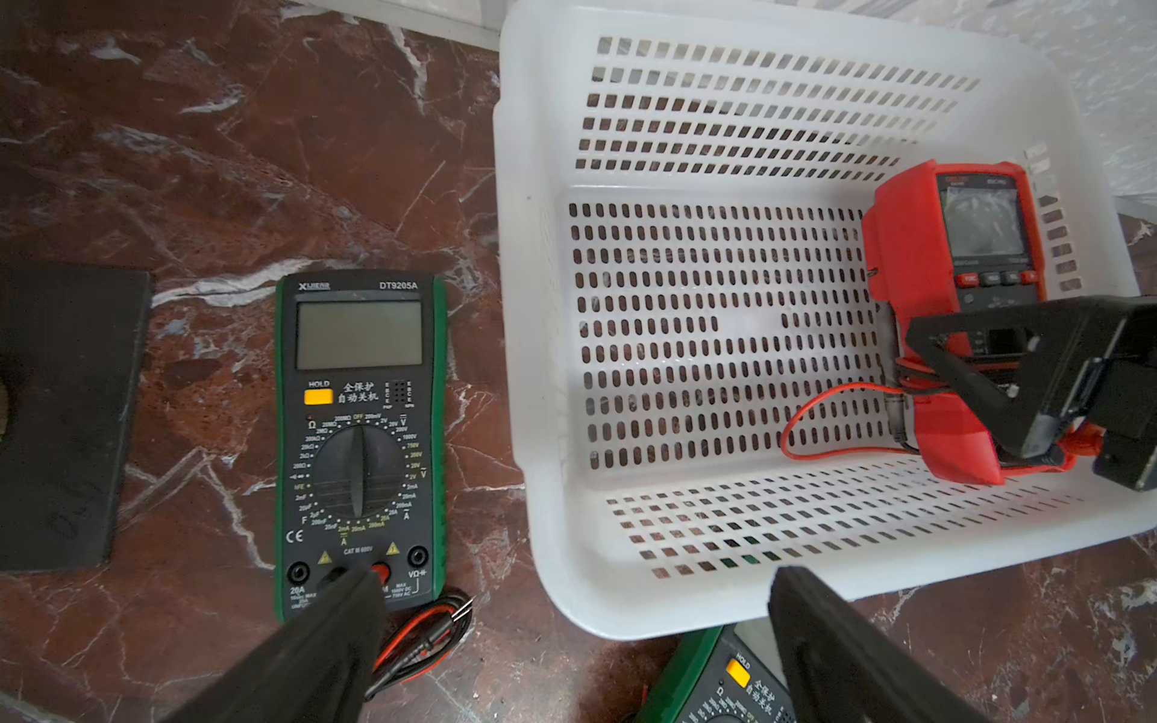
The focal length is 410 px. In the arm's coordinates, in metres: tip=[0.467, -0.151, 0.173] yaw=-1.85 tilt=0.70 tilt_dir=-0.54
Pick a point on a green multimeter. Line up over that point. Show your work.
Green multimeter: at (360, 425)
Where the gripper would land: (543, 540)
Error right in the image ≈ -0.086 m
Error up in the image ≈ 0.042 m
Image right, in the arm's axes = (cos(yaw), sin(yaw)) = (cos(-1.85), sin(-1.85)) = (-0.276, -0.961)
Image up, in the arm's axes = (-sin(yaw), cos(yaw)) = (0.961, -0.276)
Move = error right · image right + error up · image up = -0.086 · (-0.276, -0.961) + 0.042 · (0.961, -0.276) = (0.064, 0.071) m
Goal = tip + move = (0.467, -0.151) + (0.064, 0.071) = (0.531, -0.080) m
Length of the move = √(0.064² + 0.071²) = 0.096 m
Already lined up (within 0.02 m)? 0.096 ≥ 0.02, so no
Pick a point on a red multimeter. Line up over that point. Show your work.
Red multimeter: at (907, 250)
Where the gripper would land: (543, 540)
Error right in the image ≈ 0.232 m
Error up in the image ≈ 0.142 m
Image right, in the arm's axes = (cos(yaw), sin(yaw)) = (cos(-1.85), sin(-1.85)) = (-0.276, -0.961)
Image up, in the arm's axes = (-sin(yaw), cos(yaw)) = (0.961, -0.276)
Move = error right · image right + error up · image up = 0.232 · (-0.276, -0.961) + 0.142 · (0.961, -0.276) = (0.072, -0.262) m
Goal = tip + move = (0.467, -0.151) + (0.072, -0.262) = (0.539, -0.413) m
Length of the move = √(0.072² + (-0.262)²) = 0.272 m
Already lined up (within 0.02 m)? 0.272 ≥ 0.02, so no
